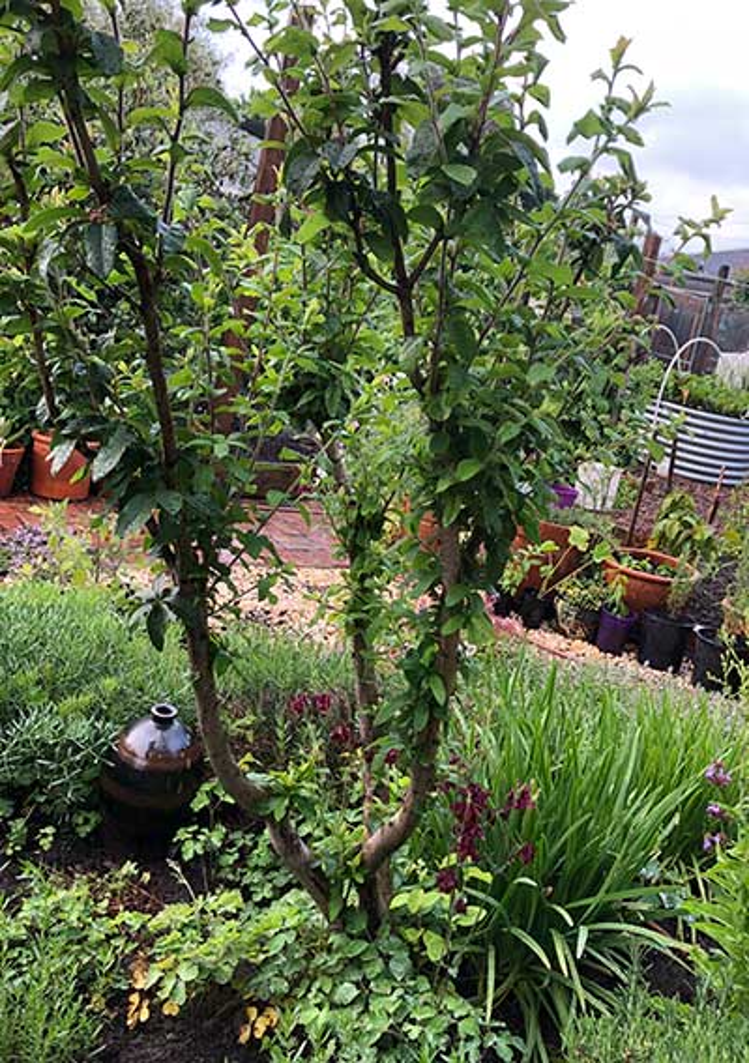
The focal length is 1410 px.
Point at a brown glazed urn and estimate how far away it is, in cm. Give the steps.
Position in the image: (152, 775)
Endpoints: (137, 837), (169, 706)
Span in the image = √((169 − 137)² + (837 − 706)²) = 135 px
True span ≈ 39.0 cm
Depth = focal length × true span / span in the image = 1410 × 39.0 / 135 = 407.3 cm
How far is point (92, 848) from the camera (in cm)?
411.3
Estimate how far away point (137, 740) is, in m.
4.075
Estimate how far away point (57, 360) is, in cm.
327.6
